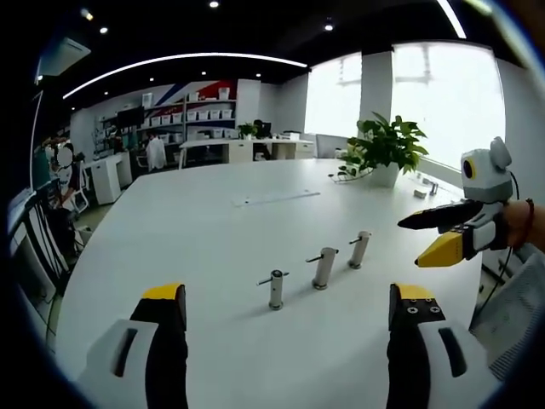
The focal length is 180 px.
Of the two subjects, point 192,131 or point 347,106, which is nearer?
point 347,106

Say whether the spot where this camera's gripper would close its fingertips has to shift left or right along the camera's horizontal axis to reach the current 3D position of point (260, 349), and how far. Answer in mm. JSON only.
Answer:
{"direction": "left", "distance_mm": 29}

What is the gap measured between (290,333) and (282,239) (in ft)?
0.666

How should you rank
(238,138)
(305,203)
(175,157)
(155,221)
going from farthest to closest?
(175,157) → (238,138) → (305,203) → (155,221)

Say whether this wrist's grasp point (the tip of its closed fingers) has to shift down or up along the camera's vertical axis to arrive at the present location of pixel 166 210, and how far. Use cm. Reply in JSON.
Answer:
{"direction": "up", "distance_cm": 5.0}

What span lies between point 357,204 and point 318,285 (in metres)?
0.385

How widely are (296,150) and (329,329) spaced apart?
341.9 centimetres

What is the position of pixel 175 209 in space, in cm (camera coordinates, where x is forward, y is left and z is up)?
(44.6, 30.4, -0.6)

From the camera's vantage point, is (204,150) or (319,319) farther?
(204,150)

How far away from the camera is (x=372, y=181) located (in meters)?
0.824

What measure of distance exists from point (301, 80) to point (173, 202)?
500.1 centimetres

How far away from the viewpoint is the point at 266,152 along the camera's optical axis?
379.0cm

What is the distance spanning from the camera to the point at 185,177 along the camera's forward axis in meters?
0.735

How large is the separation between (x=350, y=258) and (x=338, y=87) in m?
3.884

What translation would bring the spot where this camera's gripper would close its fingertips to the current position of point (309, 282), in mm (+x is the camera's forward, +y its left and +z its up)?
(138, -36, -55)

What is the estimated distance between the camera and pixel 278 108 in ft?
17.176

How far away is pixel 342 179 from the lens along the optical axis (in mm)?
818

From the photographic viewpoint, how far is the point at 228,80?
4315 millimetres

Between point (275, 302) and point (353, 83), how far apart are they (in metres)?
3.747

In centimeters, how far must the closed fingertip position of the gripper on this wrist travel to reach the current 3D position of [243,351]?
11.4

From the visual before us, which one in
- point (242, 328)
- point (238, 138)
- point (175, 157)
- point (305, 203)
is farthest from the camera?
point (175, 157)

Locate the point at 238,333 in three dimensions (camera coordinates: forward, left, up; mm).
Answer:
(168, 53, -147)

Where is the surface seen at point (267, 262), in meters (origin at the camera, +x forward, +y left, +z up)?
(0.293, 0.026, -0.092)

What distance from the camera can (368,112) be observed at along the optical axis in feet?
8.053

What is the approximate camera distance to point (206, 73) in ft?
12.910

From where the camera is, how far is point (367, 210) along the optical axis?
1.656 ft

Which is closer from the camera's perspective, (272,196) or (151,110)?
(272,196)
